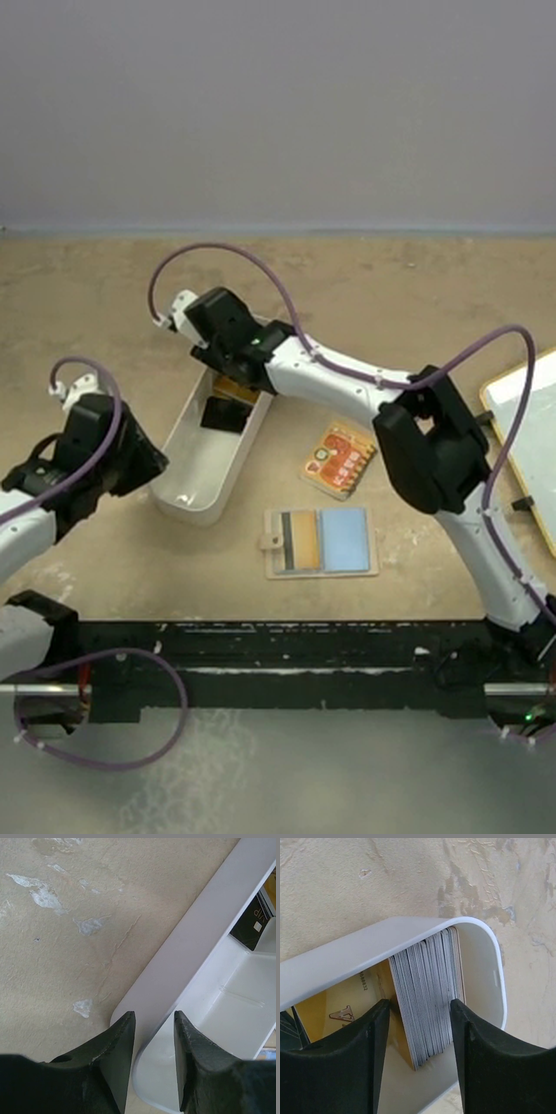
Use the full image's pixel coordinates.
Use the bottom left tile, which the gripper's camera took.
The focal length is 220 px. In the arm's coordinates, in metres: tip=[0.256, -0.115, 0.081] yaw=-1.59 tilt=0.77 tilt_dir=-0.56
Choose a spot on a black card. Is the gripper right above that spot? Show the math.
Black card: pixel (250, 927)
Spot straight below the gripper: (154, 1015)
Gap right in the image ≈ 0.142 m
Gap up in the image ≈ 0.061 m
Image right, in the arm's axes = (cos(yaw), sin(yaw)) = (cos(-1.59), sin(-1.59)) = (-0.019, -1.000)
Image up, in the arm's axes = (-sin(yaw), cos(yaw)) = (1.000, -0.019)
Move = gap right · image right + gap up · image up = 0.142 · (-0.019, -1.000) + 0.061 · (1.000, -0.019) = (0.058, -0.143) m
Goal = tip + move = (0.256, -0.115) + (0.058, -0.143) = (0.314, -0.258) m
Length of the move = √(0.058² + (-0.143)²) = 0.154 m
Lined up (within 0.02 m)? 0.154 ≥ 0.02, so no
